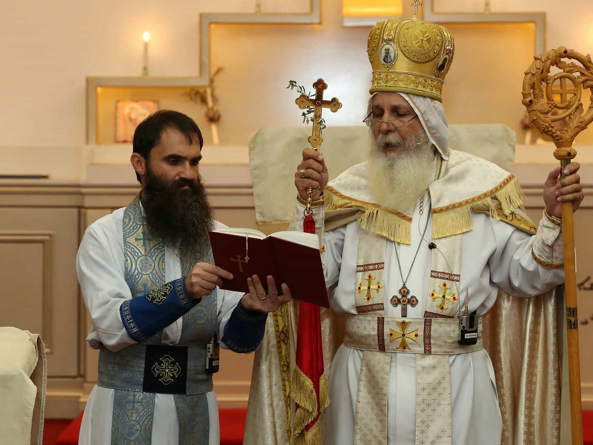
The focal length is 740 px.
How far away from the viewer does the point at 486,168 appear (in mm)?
3247

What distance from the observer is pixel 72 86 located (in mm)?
6303

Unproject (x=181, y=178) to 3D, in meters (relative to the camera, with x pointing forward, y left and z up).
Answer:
(2.95, 0.46, 0.17)

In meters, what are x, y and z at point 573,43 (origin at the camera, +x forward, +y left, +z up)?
(6.10, -2.30, 1.48)

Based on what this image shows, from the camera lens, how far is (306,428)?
2.99 m

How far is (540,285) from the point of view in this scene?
3030 millimetres

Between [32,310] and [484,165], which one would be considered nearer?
[484,165]

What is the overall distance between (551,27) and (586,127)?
11.8ft

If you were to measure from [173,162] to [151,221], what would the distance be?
0.84 ft

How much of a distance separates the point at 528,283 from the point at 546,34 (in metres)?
3.72

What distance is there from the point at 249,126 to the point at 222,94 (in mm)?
359

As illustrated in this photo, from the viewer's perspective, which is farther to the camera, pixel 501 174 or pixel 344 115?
pixel 344 115

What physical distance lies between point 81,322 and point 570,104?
4196 millimetres

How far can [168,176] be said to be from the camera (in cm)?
295

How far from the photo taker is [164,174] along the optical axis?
2.95m

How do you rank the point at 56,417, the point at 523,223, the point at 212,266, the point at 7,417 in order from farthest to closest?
the point at 56,417 > the point at 523,223 > the point at 212,266 > the point at 7,417

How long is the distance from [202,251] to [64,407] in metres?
3.34

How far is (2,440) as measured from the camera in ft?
6.67

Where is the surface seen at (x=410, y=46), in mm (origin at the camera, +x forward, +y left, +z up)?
(3224, -498, 772)

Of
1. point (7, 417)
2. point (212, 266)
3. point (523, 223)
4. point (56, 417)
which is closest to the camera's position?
point (7, 417)

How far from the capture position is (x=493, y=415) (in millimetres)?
3027

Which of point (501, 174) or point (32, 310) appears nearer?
point (501, 174)

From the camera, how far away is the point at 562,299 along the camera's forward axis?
3.23 metres
